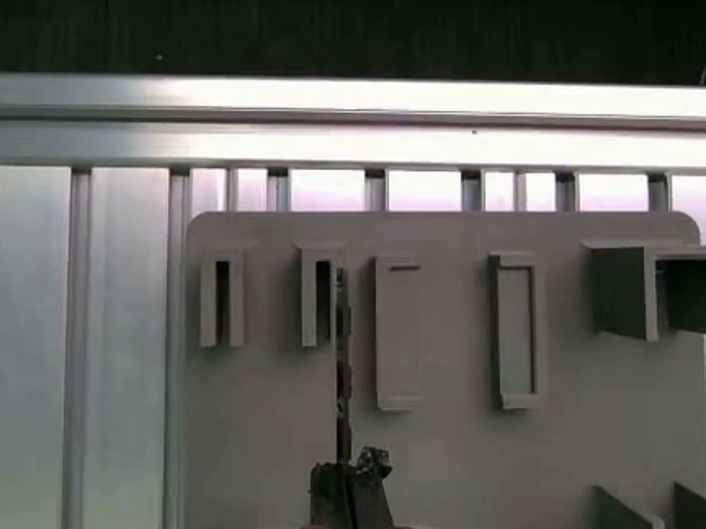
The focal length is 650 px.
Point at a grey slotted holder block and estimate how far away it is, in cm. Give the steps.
Location: (509, 408)
Edges: (187, 397), (705, 399)
Span in the image = √((705 - 187)² + (399 - 397)²) = 518 px
True span ≈ 20.7 cm
Distance = focal length · true span / span in the image = 650 · 20.7 / 518 = 26.0 cm
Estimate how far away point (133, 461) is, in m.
0.254
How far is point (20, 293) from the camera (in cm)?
25.6
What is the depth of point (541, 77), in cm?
110.6
